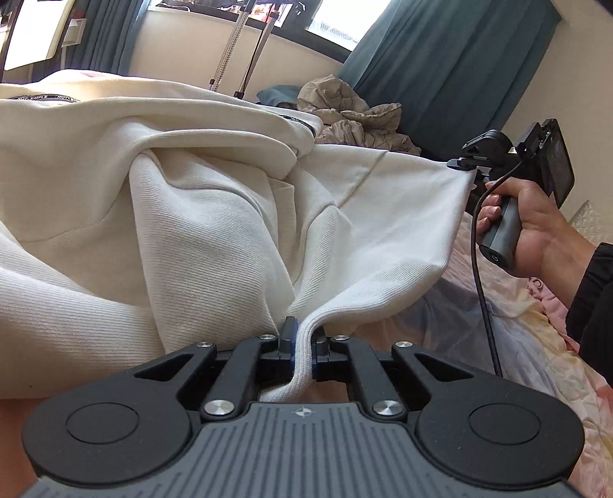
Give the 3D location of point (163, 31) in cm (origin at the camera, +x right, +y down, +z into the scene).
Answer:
(-74.9, -121.0, 104.9)

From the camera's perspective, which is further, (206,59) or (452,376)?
(206,59)

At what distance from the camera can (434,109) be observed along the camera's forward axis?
1507 mm

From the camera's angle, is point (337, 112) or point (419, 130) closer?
point (337, 112)

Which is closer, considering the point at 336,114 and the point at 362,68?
the point at 336,114

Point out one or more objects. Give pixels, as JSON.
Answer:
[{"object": "cream ribbed sweatshirt", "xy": [199, 214]}]

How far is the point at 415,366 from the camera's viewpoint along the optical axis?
0.252ft

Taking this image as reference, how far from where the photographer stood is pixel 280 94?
3.967 feet

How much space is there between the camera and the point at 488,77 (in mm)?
1336

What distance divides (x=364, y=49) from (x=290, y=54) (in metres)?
0.406

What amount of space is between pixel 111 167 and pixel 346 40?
1784 mm

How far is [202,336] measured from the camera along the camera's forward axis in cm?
10.8

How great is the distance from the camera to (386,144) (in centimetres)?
116.0

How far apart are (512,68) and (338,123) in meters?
1.516

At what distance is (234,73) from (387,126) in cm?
85.0

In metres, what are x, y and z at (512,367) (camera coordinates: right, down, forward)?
(0.300, 0.160, 0.308)

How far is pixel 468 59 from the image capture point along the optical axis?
125.9 centimetres

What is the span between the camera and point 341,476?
40 millimetres
